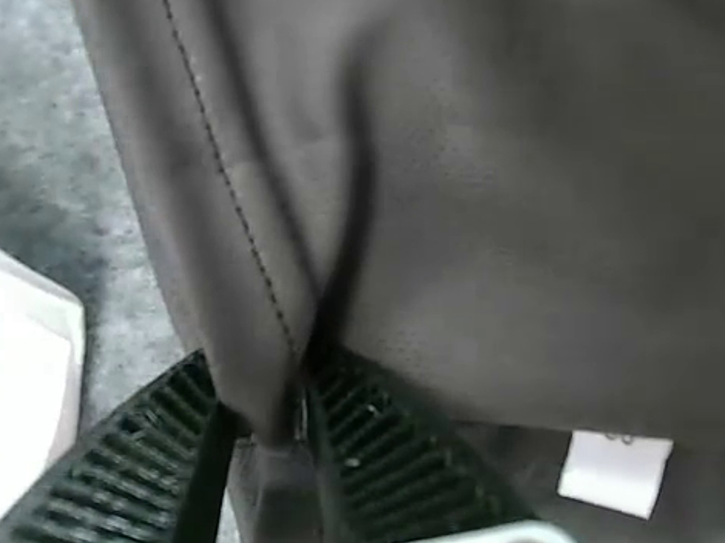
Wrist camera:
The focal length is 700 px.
Estimate the distance that separates the point at [304, 196] and the point at [529, 384]. (Unit: cm) Reply in plain English.
=> Straight line: 4.7 cm.
How far is it from the point at [246, 261] over to the point at [326, 284], in cm? Reply in plain English.
=> Around 1.3 cm, point to point.
Could you work out the distance between the point at [707, 415] and the point at [440, 56], in cm? Reply in plain English.
=> Roughly 7.2 cm in a straight line.
what is distance of the point at [707, 415] to the camera
(Unit: cm) Reply in plain English.
=> 12.0 cm.
